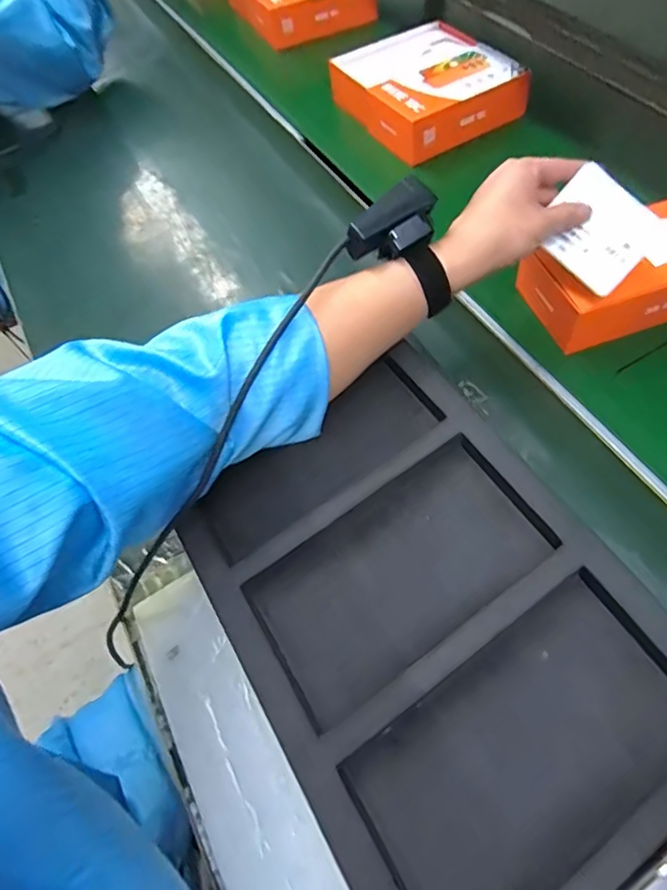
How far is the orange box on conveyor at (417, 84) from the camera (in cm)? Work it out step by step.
Edge pixels: (356, 121), (515, 61)
Physical span ~ 22.4 cm
Span in the image = sqrt((515 - 356)**2 + (121 - 61)**2) = 170 px
Focal length ~ 530 px
Distance from the camera = focal length * physical span / span in the image = 530 * 22.4 / 170 = 69.8 cm
